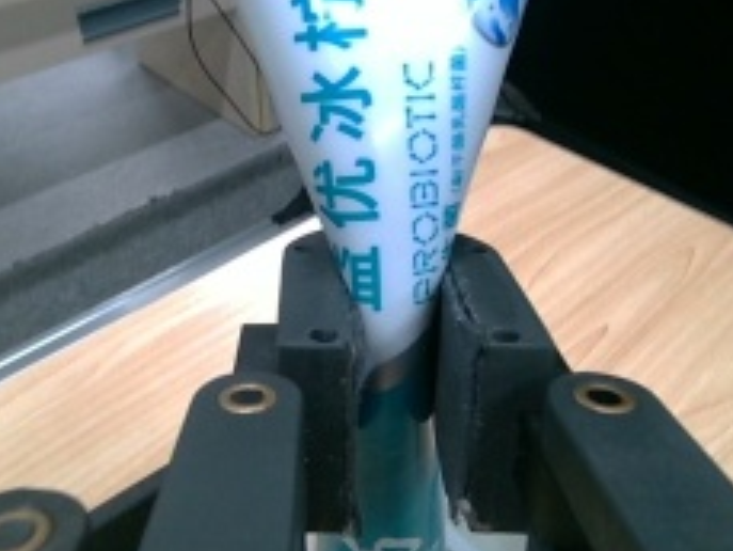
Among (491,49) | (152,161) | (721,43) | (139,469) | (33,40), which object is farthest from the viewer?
(152,161)

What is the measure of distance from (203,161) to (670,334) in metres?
1.300

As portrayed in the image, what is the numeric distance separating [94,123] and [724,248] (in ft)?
5.045

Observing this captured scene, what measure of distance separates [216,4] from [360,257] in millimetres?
1440

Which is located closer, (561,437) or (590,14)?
(561,437)

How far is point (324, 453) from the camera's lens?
81 millimetres

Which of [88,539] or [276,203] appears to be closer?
[88,539]

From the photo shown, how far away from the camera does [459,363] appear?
0.085m

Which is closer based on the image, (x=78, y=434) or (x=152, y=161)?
(x=78, y=434)

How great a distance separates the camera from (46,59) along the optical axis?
1.192 meters

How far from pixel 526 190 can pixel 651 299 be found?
11.7 cm

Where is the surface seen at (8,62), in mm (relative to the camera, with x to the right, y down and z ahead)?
(-626, -371, 1145)

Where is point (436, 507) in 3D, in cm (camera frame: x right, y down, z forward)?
(1.0, 3.5, 10.6)

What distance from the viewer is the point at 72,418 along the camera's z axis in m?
0.330

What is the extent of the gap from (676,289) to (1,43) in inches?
45.03

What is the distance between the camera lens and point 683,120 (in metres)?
1.129

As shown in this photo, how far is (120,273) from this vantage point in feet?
4.142

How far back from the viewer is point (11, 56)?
45.04 inches

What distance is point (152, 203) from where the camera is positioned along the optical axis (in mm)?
1416

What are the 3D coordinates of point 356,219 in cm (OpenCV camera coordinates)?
(-0.1, -0.7, 8.5)

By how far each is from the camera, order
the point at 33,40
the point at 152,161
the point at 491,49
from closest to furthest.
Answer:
the point at 491,49 → the point at 33,40 → the point at 152,161

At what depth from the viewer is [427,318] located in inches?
3.66

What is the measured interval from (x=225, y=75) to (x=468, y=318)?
5.287ft
